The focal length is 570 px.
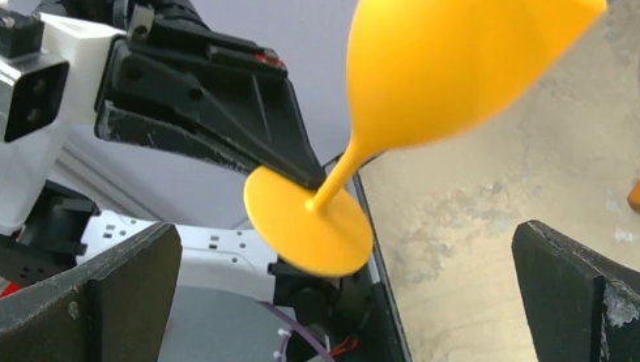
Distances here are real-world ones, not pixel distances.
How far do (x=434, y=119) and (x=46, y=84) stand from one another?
0.20 metres

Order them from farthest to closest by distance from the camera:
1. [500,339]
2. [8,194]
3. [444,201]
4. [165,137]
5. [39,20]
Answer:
[444,201]
[500,339]
[8,194]
[165,137]
[39,20]

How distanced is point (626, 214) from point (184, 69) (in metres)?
0.45

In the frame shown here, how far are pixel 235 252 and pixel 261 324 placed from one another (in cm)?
23.7

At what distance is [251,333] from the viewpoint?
2.550ft

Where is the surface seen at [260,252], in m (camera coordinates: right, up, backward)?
(-0.059, -0.073, -0.581)

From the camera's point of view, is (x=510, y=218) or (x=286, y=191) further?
(x=510, y=218)

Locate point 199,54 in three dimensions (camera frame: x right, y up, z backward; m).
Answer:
(-0.069, 0.073, -0.329)

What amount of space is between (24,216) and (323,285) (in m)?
0.28

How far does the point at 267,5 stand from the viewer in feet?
2.40

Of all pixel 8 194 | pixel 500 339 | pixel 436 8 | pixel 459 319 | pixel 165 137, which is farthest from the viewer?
pixel 459 319

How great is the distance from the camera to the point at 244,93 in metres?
0.33

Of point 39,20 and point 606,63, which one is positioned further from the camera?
point 606,63

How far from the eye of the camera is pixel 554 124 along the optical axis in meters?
0.67

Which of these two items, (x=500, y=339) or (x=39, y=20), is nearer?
(x=39, y=20)

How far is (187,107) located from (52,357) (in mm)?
230

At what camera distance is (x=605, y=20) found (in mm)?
716

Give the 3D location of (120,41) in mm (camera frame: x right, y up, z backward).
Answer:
(-104, 73, -301)

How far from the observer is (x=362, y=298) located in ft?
2.13

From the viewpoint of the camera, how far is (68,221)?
1.867 ft

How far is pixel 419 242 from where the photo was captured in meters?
0.69

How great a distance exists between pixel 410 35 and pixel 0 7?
0.680 feet

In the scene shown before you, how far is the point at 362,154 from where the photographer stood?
26.4 cm
